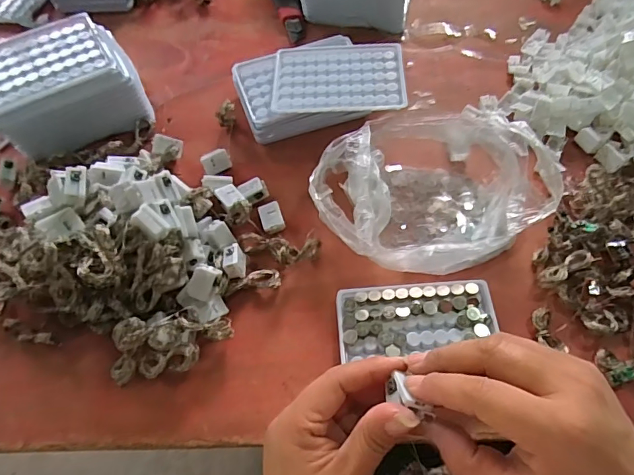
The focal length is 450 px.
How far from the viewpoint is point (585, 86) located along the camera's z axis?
0.473 meters

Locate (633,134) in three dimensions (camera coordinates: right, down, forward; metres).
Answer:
(0.327, -0.106, 0.441)

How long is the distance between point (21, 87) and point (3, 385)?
0.860 ft

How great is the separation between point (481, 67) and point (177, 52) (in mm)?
369

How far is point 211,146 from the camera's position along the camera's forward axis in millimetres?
487

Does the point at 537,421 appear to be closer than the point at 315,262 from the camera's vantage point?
Yes

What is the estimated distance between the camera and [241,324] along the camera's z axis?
0.385 meters

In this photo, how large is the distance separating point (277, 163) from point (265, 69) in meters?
0.099

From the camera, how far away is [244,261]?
40.1 cm

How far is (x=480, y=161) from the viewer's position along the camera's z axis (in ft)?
1.465

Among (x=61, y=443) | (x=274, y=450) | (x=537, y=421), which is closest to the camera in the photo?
(x=537, y=421)

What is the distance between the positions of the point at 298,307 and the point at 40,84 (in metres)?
0.314

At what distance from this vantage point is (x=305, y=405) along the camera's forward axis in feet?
0.832

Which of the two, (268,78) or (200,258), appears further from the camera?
(268,78)

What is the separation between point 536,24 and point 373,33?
0.213m

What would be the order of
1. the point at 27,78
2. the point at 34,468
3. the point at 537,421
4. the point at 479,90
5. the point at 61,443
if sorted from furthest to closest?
the point at 34,468 > the point at 479,90 > the point at 27,78 > the point at 61,443 > the point at 537,421

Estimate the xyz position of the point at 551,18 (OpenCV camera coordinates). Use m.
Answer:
(0.307, -0.287, 0.568)

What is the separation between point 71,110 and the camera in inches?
17.93

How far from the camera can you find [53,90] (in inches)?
17.30

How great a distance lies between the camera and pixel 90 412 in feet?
1.188

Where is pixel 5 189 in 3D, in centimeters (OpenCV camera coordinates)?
(-28.9, -4.5, 45.4)

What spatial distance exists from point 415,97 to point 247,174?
0.181 metres
